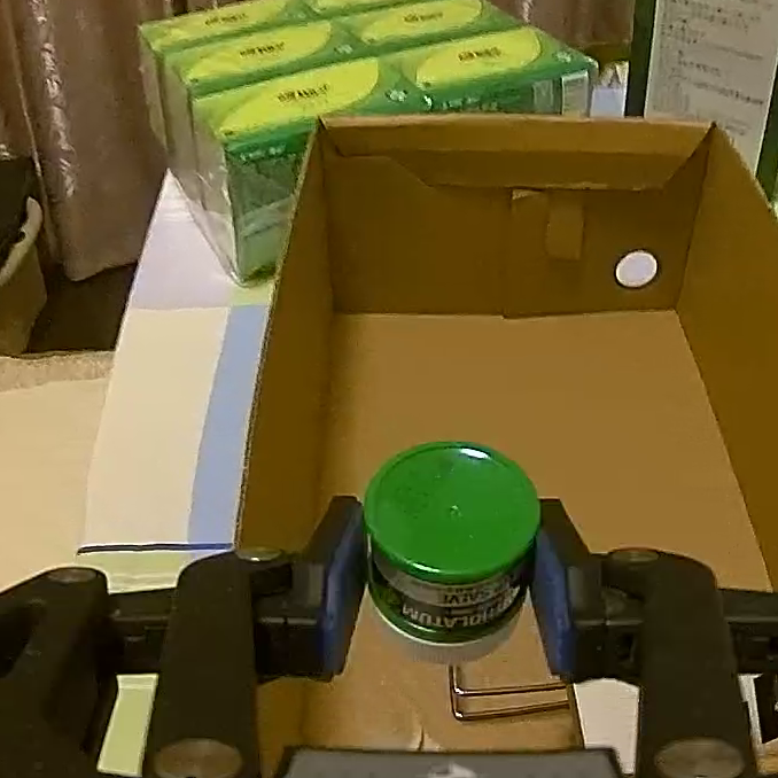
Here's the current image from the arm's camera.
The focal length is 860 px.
[request] A person stands in front of the camera, facing it. Which of their hands, right or left, is nearer to the green-and-white carton seen at x=738, y=16?
[reply] left
[request] With only the camera's flash lighting them and equally reflective surfaces, which should I tell someone will look brighter, the green lid or the green packs?
[reply] the green lid
[request] If rows were numbered upward starting from the bottom edge, which of the green packs or the green lid would be in a higher-numbered row?
[reply] the green packs
[request] If this photo were cut into a left photo and a right photo, which one, left or right, would the green-and-white carton seen at x=738, y=16 mostly fit into?
[reply] right
[request] First claim: the green lid is closer to the camera than the green packs. Second claim: the green packs is closer to the camera than the green lid. Which should be rejected, the second claim or the first claim?
[reply] the second claim
